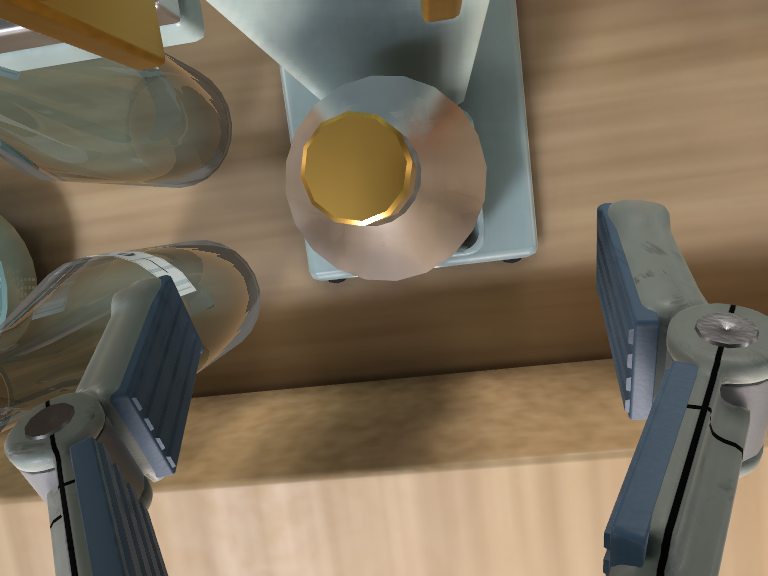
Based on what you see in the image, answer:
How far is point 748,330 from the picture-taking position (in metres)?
0.079

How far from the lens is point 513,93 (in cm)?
34.5

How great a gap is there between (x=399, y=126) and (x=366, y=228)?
25 millimetres

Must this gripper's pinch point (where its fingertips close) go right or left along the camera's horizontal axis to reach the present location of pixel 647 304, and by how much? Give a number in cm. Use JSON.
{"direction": "right", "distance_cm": 4.2}

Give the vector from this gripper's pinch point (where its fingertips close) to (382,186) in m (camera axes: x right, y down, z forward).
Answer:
(0.000, -0.021, -0.018)

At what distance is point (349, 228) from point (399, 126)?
0.027 m

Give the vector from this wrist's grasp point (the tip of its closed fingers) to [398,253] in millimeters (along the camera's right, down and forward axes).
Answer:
(4, -11, 26)

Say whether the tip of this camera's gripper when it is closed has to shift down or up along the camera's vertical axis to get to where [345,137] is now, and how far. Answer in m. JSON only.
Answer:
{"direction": "up", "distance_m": 0.031}

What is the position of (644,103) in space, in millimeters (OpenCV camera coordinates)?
(164, -116, 357)

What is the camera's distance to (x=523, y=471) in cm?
25.4

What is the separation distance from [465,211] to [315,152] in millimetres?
61

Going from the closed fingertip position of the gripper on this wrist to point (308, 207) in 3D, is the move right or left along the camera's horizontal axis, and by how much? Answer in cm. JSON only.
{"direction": "left", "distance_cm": 2.0}

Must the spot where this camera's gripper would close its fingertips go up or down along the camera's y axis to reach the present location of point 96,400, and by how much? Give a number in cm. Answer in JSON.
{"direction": "down", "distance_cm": 1.7}

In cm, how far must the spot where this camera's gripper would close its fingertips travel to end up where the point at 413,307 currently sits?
26.4

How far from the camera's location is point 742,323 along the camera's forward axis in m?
0.081

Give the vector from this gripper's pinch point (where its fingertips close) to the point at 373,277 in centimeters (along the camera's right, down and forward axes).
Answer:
(-0.3, -0.5, 4.4)

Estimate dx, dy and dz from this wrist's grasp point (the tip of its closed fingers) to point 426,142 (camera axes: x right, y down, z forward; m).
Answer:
(0.010, -0.037, 0.010)

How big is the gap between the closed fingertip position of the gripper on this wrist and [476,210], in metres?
0.052

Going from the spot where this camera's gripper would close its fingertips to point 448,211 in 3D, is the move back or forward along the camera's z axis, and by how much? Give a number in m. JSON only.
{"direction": "forward", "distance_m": 0.023}

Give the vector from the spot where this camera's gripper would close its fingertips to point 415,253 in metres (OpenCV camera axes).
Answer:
(0.009, -0.011, 0.029)
